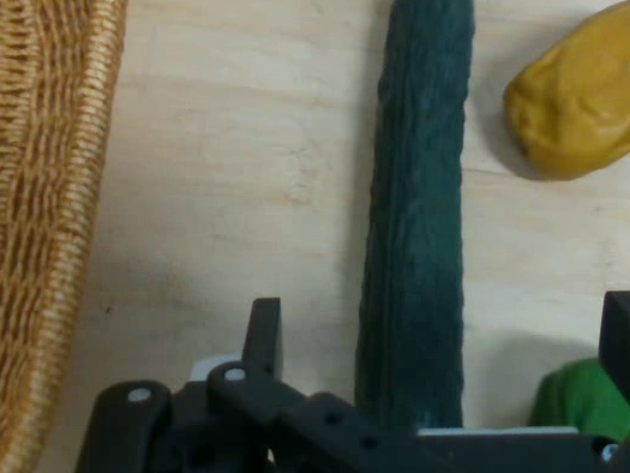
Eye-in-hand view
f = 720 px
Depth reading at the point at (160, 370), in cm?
27.9

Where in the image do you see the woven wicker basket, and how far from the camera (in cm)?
(10, 222), 27.7 cm

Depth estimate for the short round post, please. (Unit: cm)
Short round post not visible.

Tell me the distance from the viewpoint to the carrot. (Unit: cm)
Not in this picture.

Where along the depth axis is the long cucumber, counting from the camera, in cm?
26.9

